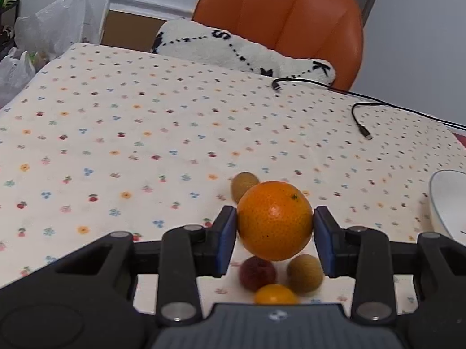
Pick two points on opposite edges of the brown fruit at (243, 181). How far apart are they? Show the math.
True span ≈ 2.4 cm
Edge pixels: (231, 194), (252, 173)
Apparent span = √((252 − 231)² + (194 − 173)²) = 30 px
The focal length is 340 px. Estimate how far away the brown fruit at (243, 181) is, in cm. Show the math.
Depth = focal length × true span / apparent span = 340 × 2.4 / 30 = 27.2 cm
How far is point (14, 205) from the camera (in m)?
0.176
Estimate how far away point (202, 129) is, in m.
0.343
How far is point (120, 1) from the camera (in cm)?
140.5
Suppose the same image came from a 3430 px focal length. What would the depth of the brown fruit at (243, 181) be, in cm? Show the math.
Depth = focal length × true span / apparent span = 3430 × 2.4 / 30 = 274.4 cm
